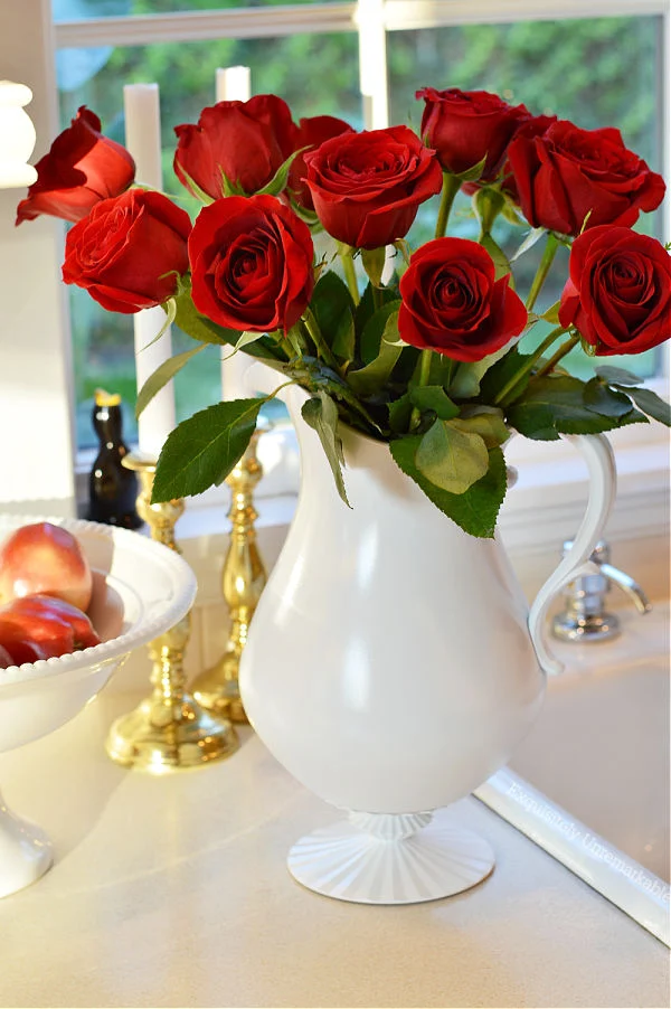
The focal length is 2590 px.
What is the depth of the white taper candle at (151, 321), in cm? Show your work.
Opposite edges: (140, 83), (158, 453)
Actual span ≈ 23.9 cm
Span in pixels = √((158 - 140)² + (453 - 83)²) = 370 px
Depth = focal length · actual span / span in pixels = 2590 · 23.9 / 370 = 167.3 cm
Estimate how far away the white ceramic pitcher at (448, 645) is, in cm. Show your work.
Opposite edges: (381, 442), (310, 889)
Actual span ≈ 25.2 cm
Span in pixels = √((381 - 310)² + (889 - 442)²) = 453 px
Depth = focal length · actual span / span in pixels = 2590 · 25.2 / 453 = 144.1 cm
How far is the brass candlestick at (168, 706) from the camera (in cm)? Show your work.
Opposite edges: (124, 458), (197, 767)
Actual span ≈ 20.6 cm
Span in pixels = √((197 - 124)² + (767 - 458)²) = 318 px
Depth = focal length · actual span / span in pixels = 2590 · 20.6 / 318 = 167.8 cm
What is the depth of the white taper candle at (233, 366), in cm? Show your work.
Opposite edges: (233, 66), (233, 398)
Actual span ≈ 21.4 cm
Span in pixels = 398 - 66 = 332 px
Depth = focal length · actual span / span in pixels = 2590 · 21.4 / 332 = 166.9 cm
